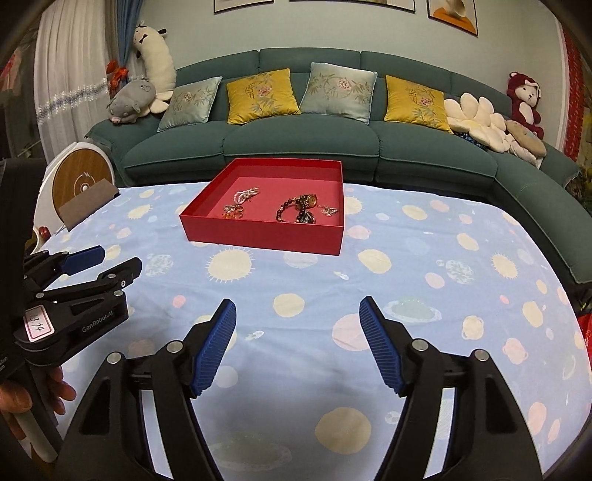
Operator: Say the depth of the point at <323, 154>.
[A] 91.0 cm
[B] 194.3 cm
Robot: [A]
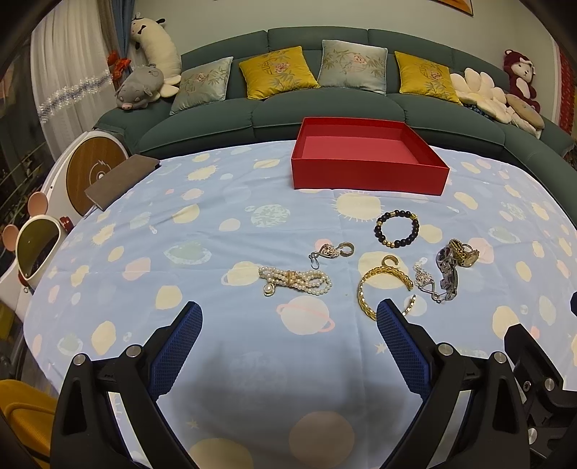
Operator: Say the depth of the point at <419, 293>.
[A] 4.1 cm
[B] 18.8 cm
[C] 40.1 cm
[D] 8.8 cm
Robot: [B]
